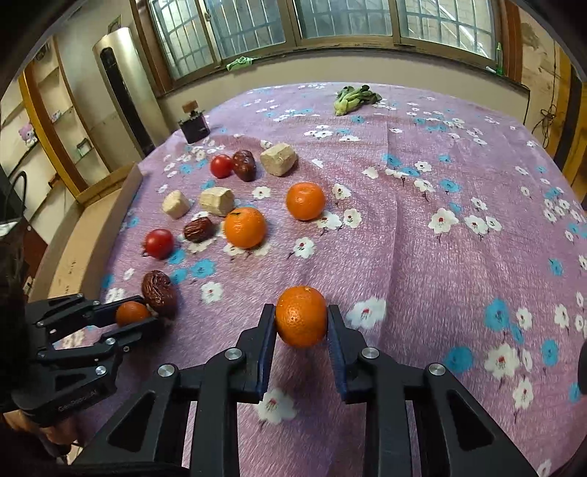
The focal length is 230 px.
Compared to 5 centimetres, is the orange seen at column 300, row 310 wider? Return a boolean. False
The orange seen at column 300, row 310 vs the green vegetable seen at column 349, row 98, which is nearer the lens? Should be the orange.
